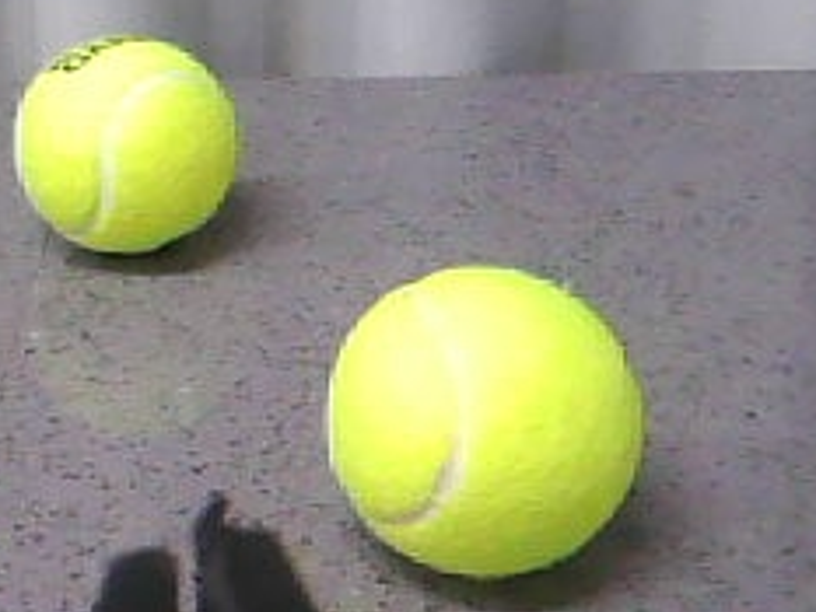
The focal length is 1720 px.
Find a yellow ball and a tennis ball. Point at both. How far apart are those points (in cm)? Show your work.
Yellow ball: pixel (127, 131), depth ≈ 50.2 cm
Tennis ball: pixel (485, 403), depth ≈ 35.1 cm
Difference in the image plane ≈ 9.8 cm
Depth difference = 50.2 − 35.1 = 15.1 cm
Total distance = √(difference in the image plane² + depth difference²) = √(9.8² + 15.1²) = 18.0 cm
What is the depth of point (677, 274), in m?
0.513
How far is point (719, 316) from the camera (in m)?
0.489
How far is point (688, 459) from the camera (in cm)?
42.1
